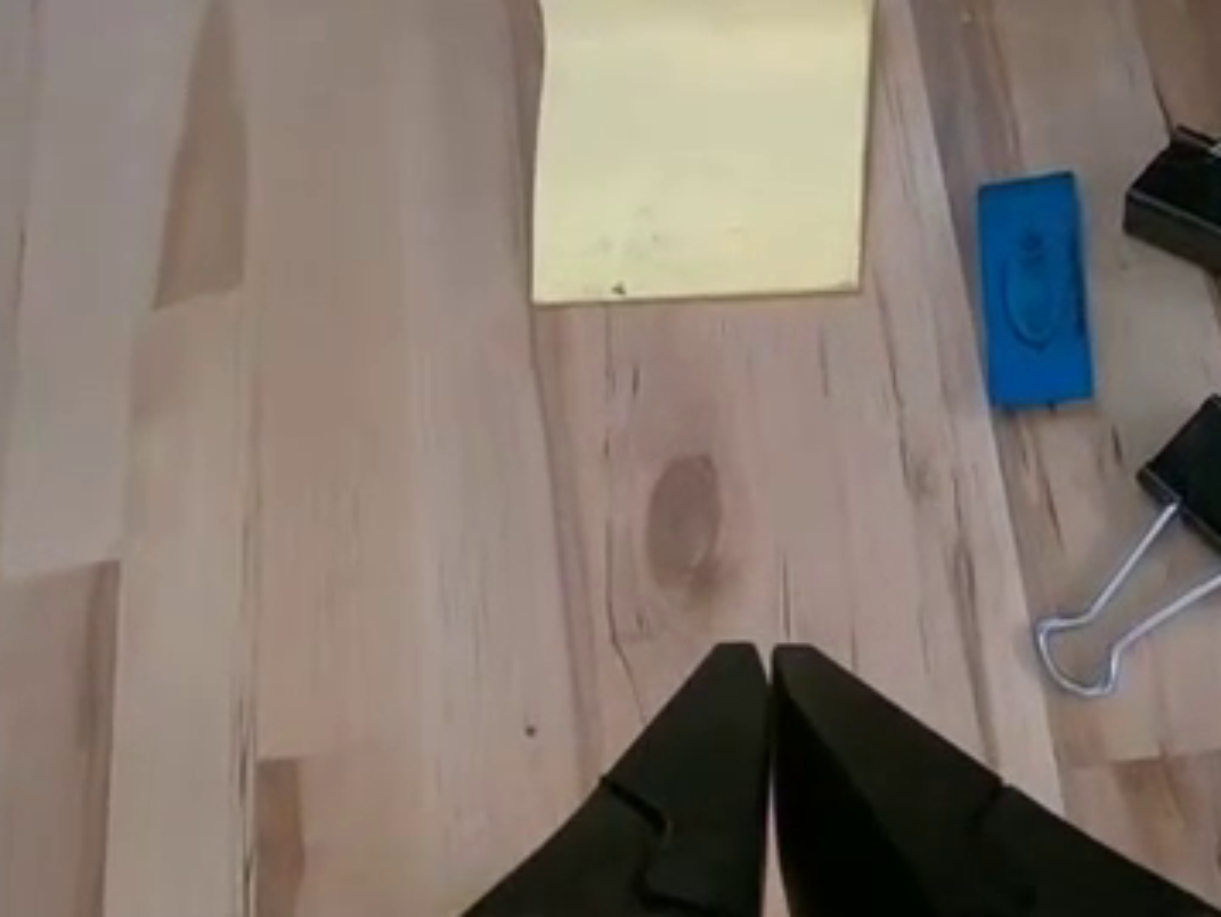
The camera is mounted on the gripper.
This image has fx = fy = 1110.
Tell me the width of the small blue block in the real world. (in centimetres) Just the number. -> 1.8
